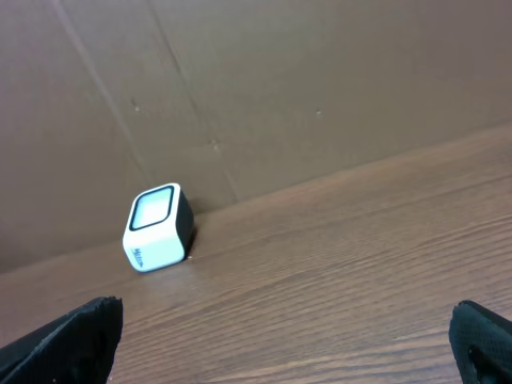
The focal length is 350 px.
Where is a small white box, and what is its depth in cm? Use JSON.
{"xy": [160, 224], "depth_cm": 51.7}
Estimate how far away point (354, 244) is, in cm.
42.2
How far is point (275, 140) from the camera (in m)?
0.606
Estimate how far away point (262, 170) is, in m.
0.630
